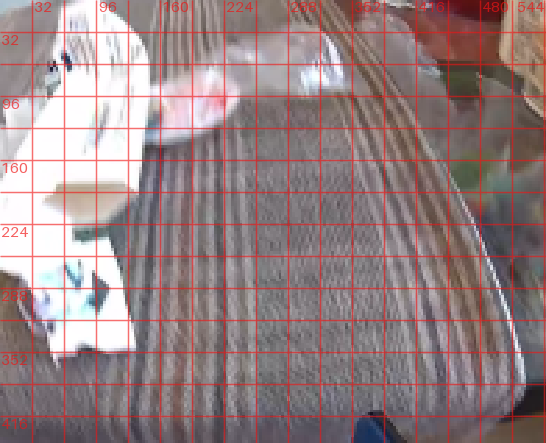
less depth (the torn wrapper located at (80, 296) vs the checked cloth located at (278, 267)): torn wrapper
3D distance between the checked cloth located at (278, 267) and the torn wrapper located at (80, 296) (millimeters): 87
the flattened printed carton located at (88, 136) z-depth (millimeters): 204
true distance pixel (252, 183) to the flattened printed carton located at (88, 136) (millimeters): 86
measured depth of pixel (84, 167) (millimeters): 190
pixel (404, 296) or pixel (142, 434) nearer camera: pixel (142, 434)
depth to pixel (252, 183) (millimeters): 234
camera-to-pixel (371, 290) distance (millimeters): 190
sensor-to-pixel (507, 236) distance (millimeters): 300
